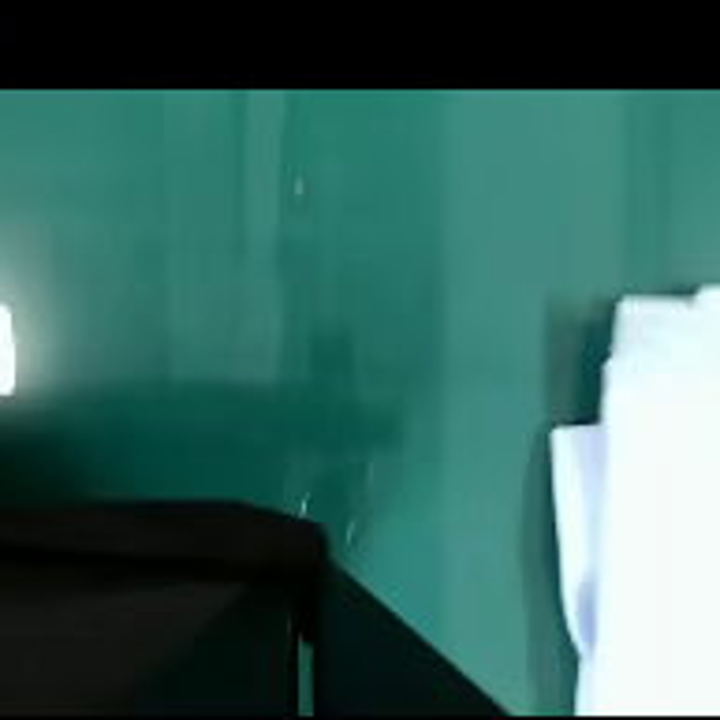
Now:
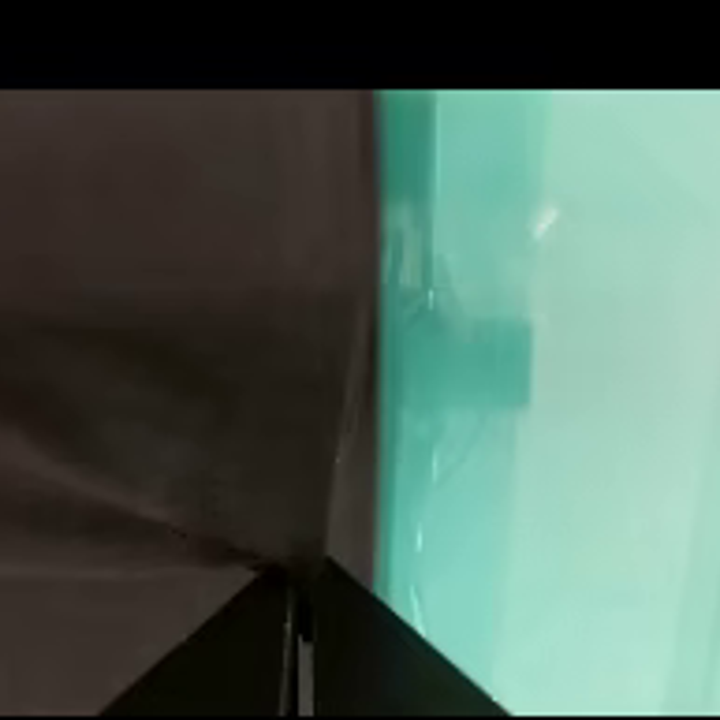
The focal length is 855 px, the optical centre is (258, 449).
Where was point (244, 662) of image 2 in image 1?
on the gripper
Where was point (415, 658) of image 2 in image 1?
on the gripper
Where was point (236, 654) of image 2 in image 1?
on the gripper
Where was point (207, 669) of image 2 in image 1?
on the gripper
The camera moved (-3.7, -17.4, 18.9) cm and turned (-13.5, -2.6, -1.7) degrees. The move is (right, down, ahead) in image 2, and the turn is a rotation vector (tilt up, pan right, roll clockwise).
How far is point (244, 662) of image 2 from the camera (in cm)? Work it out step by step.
In image 1: it moves with the camera, so can't triangulate
Estimated depth ≈ 11.7 cm
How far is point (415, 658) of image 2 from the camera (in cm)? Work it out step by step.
In image 1: it moves with the camera, so can't triangulate
Estimated depth ≈ 12.0 cm
